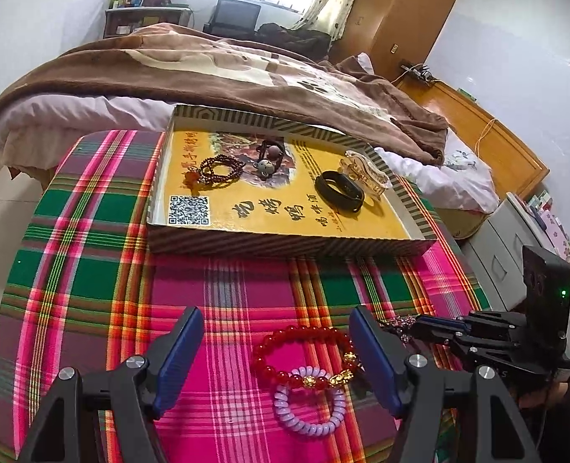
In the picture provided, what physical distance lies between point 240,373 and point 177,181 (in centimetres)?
19.3

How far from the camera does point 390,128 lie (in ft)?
3.10

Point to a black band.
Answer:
(340, 190)

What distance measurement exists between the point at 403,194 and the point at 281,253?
233 mm

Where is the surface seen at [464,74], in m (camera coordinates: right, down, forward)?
(1.355, -1.200, 1.305)

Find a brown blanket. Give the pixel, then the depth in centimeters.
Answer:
(219,70), 72.2 centimeters

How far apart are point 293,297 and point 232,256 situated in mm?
62

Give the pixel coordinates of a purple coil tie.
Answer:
[309, 409]

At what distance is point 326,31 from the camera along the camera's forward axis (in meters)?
1.97

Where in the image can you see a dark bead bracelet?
(219, 169)

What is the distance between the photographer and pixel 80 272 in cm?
15.0

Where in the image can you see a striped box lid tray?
[290,245]

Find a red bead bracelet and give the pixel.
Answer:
[302,350]

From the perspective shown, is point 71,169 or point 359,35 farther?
point 359,35

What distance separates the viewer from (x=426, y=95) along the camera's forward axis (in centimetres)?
158.3

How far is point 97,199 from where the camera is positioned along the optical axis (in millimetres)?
199

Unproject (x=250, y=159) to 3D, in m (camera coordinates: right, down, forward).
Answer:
(-0.043, -0.090, 0.313)

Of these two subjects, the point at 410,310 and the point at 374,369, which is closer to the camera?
the point at 374,369

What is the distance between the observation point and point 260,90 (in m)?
0.67

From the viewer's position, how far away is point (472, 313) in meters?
0.21

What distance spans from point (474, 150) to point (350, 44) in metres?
1.47

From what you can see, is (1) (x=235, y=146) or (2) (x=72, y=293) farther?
(1) (x=235, y=146)

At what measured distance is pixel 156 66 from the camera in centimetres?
56.9
